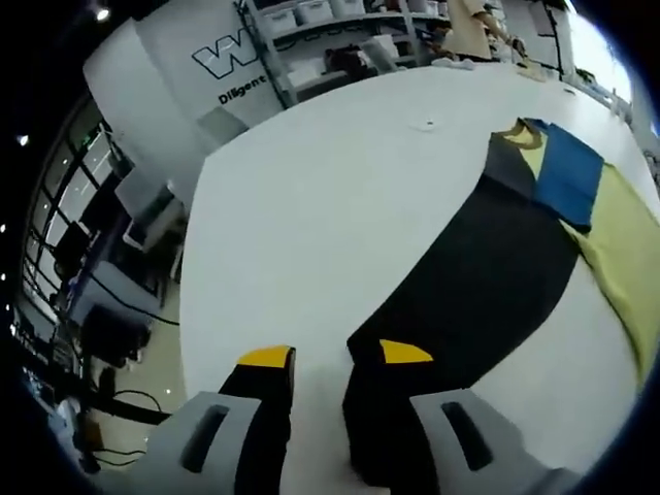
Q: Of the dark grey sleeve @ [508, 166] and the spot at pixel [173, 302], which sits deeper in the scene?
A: the spot at pixel [173, 302]
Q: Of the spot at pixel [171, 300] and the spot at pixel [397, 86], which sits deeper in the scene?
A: the spot at pixel [171, 300]
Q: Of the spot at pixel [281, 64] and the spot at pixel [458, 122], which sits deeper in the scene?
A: the spot at pixel [281, 64]
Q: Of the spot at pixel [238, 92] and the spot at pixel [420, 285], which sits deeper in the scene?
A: the spot at pixel [238, 92]
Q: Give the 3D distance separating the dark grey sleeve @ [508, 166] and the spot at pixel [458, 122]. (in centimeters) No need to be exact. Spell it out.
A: sixteen centimetres
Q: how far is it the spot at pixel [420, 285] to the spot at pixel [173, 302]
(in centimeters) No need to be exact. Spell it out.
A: one hundred eighty-one centimetres
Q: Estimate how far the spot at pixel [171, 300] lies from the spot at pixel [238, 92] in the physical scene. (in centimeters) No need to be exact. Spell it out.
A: two hundred eight centimetres
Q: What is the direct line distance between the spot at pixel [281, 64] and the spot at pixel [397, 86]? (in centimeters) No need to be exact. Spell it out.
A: one hundred thirty-three centimetres
